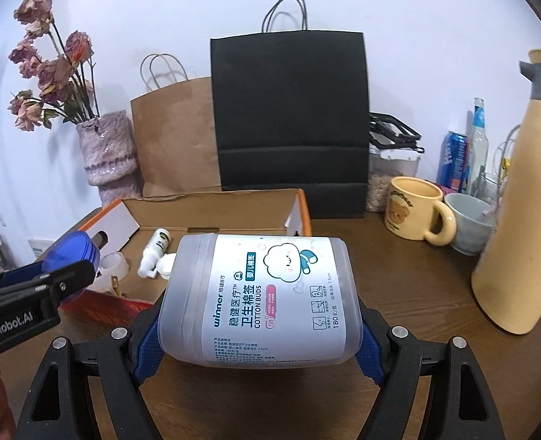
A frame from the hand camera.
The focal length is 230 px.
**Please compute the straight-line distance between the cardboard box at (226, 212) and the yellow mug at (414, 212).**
Going straight from the cardboard box at (226, 212) to the yellow mug at (414, 212) covers 29.5 cm.

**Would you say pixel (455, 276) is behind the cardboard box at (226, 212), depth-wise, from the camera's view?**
No.

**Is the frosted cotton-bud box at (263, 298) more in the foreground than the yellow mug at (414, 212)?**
Yes.

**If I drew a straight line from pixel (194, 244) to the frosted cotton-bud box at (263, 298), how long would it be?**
Measured point to point, pixel (194, 244) and the frosted cotton-bud box at (263, 298) are 4.1 cm apart.

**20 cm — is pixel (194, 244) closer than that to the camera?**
Yes.

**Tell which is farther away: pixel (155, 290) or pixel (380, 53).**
Of pixel (155, 290) and pixel (380, 53), the more distant from the viewpoint is pixel (380, 53).

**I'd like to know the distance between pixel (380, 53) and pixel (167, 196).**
Pixel (380, 53) and pixel (167, 196) are 50.7 cm apart.

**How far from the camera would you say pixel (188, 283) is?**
The camera sees pixel (188, 283) at a depth of 8.8 cm.

